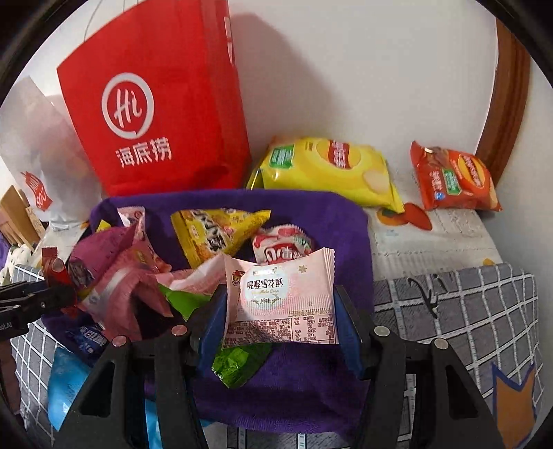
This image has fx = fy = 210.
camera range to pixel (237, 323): 103 mm
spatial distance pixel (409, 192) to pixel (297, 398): 300 mm
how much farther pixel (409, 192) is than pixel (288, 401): 163 mm
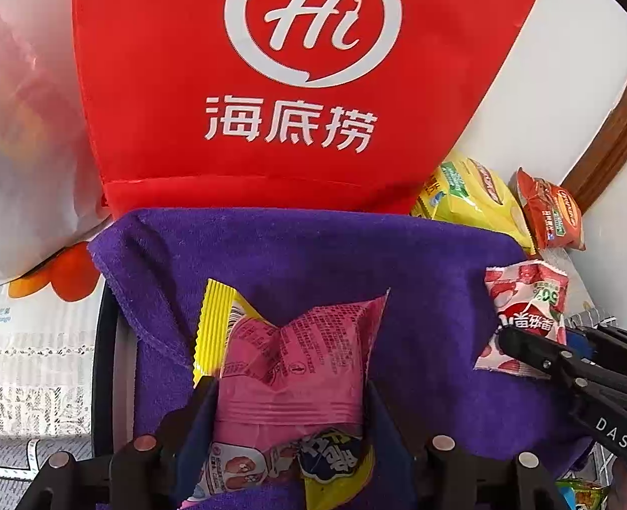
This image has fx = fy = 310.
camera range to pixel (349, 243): 207 mm
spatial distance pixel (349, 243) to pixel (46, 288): 210 mm
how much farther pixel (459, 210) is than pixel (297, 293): 64 mm
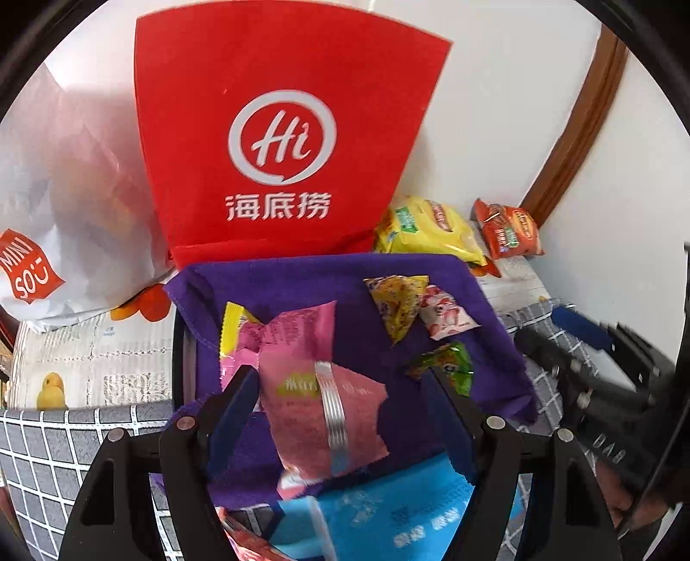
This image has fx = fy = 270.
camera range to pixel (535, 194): 453 mm
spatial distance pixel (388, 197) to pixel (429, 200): 209 mm
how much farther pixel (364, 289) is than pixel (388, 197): 46 mm
